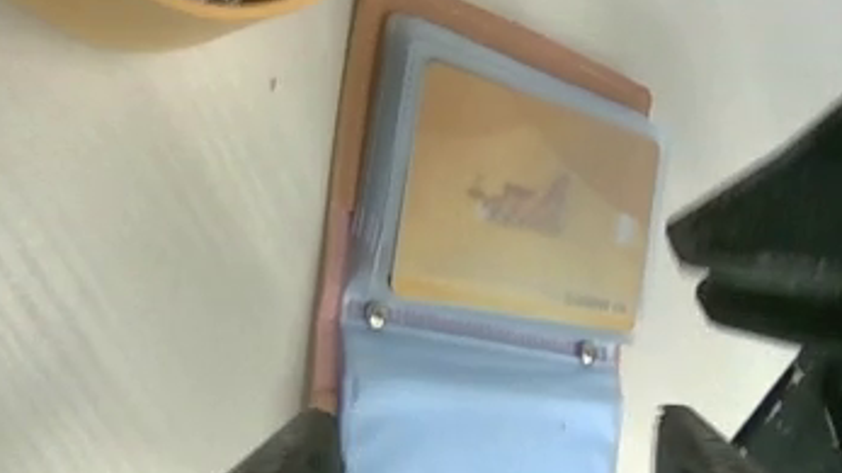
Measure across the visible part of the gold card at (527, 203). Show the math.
True size: about 5.4 cm
Opposite edges: (509, 313), (545, 100)
Size in the image = sqrt((545 - 509)^2 + (313 - 100)^2) = 216 px
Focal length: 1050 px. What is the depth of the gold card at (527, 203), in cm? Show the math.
Distance = focal length * true size / size in the image = 1050 * 5.4 / 216 = 26.2 cm
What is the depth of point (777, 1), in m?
0.376
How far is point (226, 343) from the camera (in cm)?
22.2
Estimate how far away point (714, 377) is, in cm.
34.4
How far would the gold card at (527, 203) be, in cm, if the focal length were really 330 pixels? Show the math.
Distance = focal length * true size / size in the image = 330 * 5.4 / 216 = 8.3 cm
